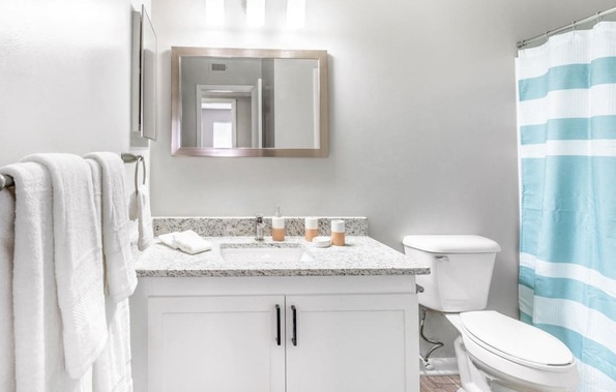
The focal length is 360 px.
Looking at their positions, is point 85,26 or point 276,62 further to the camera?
point 276,62

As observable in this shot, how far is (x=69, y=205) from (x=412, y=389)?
126 centimetres

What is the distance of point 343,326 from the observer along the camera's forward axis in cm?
133

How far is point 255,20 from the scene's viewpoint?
1863 mm

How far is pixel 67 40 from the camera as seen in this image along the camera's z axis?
0.94m

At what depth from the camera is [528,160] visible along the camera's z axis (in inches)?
76.2

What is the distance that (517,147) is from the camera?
2.01 m

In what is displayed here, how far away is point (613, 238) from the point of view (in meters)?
1.51

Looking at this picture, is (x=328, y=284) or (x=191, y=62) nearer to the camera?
(x=328, y=284)

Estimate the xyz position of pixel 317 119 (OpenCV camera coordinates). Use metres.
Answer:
(0.05, -0.41, 1.93)

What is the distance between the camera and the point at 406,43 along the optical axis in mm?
1968

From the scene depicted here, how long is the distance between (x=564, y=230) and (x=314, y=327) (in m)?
1.32

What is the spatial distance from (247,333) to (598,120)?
5.62 ft

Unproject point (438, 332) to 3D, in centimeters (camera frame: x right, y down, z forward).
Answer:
(73, 76, 201)

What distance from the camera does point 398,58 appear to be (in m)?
1.97

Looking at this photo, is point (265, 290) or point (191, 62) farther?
point (191, 62)

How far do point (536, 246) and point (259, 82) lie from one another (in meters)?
1.70

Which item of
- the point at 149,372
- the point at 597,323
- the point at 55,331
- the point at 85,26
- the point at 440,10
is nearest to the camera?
the point at 55,331

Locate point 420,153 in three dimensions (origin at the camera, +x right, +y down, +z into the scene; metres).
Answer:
(0.62, -0.23, 1.99)

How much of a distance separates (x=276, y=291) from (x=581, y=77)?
5.57 feet

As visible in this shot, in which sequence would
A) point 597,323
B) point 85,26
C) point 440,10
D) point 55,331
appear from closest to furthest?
point 55,331 < point 85,26 < point 597,323 < point 440,10

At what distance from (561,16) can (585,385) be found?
1943 mm

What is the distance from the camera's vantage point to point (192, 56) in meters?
1.87
